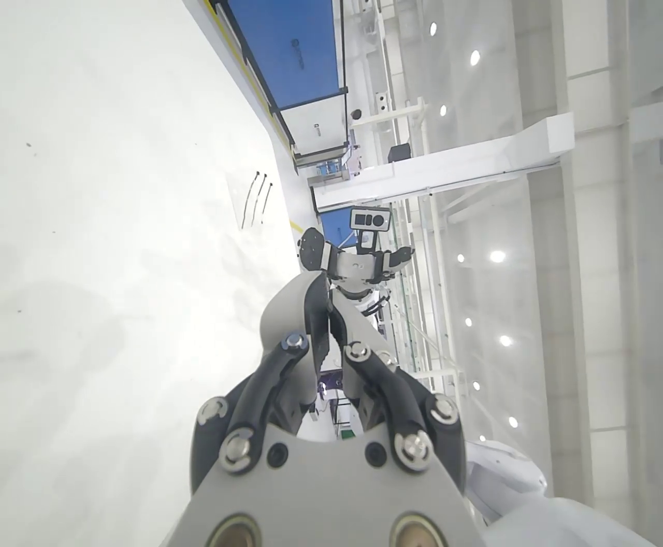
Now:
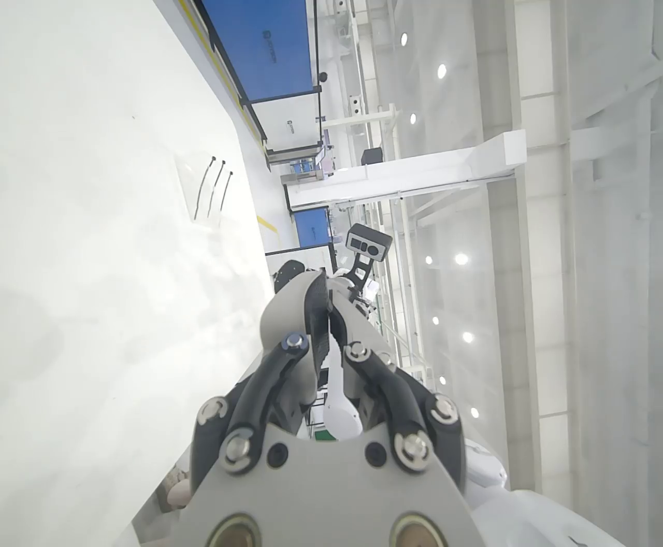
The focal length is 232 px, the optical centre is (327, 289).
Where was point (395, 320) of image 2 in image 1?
[424, 321]
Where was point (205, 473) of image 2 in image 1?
on the gripper
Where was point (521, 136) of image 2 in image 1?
[568, 120]
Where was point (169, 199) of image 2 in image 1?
[221, 213]
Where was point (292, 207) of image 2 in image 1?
[318, 208]
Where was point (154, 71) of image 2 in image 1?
[207, 99]
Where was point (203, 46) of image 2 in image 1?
[237, 62]
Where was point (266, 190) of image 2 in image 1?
[294, 193]
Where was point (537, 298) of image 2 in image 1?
[586, 298]
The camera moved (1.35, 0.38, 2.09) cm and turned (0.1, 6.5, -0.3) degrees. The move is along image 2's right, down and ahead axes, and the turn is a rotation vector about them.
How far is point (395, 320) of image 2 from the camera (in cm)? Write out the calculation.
Match in image 1: (424, 321)
Lens distortion: small
Without the rotation = (424, 321) rotated by (-0.1, -6.5, 0.3) degrees = (394, 321)
Shift in x = 394 - 395 = -1 px, too small to triangulate
Depth ~ 587.1 cm
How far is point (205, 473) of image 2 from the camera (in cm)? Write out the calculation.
Match in image 1: it moves with the camera, so can't triangulate
Depth ~ 6.3 cm
